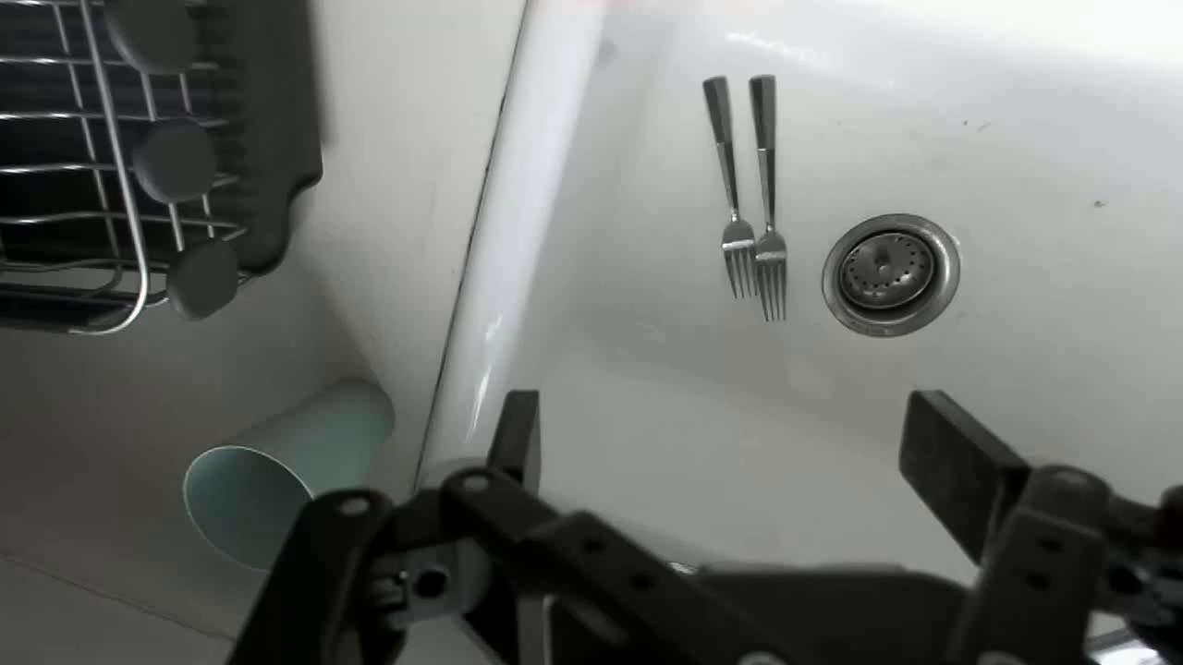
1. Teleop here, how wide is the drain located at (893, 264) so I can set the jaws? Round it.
The estimated width of the drain located at (893, 264) is 0.11 m.
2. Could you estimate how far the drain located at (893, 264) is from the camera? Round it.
Along the camera's viewing axis, the drain located at (893, 264) is 0.60 m out.
